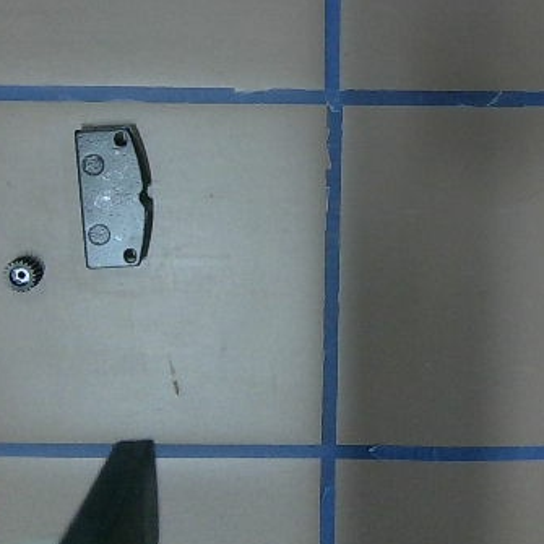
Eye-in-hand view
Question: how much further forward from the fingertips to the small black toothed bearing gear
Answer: The small black toothed bearing gear: 32.1cm.

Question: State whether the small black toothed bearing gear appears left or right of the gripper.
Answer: Left for the small black toothed bearing gear.

